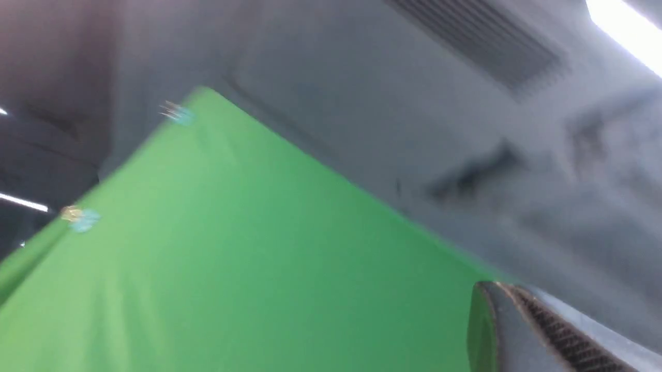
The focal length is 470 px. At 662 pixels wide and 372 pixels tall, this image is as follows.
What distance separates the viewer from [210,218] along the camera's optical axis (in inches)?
29.57

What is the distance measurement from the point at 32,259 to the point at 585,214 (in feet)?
6.32

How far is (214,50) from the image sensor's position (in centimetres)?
188.6

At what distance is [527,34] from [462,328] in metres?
1.01

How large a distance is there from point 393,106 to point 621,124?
2.639 ft

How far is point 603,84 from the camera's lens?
145.5 centimetres

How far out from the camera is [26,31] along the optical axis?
5.836 ft

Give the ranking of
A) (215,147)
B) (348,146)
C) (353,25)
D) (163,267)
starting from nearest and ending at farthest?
(163,267) < (215,147) < (353,25) < (348,146)

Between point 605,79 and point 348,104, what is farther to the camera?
point 348,104

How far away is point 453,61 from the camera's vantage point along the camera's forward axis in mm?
1626

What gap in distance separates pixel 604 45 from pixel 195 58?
57.78 inches

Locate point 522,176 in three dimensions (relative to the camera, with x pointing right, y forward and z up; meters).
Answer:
(0.777, 1.921, 0.062)

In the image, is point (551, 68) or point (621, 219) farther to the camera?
point (621, 219)

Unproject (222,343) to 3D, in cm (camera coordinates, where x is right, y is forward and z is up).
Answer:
(-16.3, 69.3, -22.5)

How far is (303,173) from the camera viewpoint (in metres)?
0.84

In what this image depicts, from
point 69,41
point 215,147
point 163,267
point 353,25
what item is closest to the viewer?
point 163,267

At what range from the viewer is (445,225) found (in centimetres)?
240.1

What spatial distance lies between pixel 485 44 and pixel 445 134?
47.3 centimetres

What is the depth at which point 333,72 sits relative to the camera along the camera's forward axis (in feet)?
6.18

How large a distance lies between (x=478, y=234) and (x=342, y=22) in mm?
1248

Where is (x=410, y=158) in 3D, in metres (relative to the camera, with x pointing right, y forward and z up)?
(0.358, 2.130, 0.150)

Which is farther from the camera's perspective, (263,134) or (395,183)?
(395,183)

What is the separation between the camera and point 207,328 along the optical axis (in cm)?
69.3
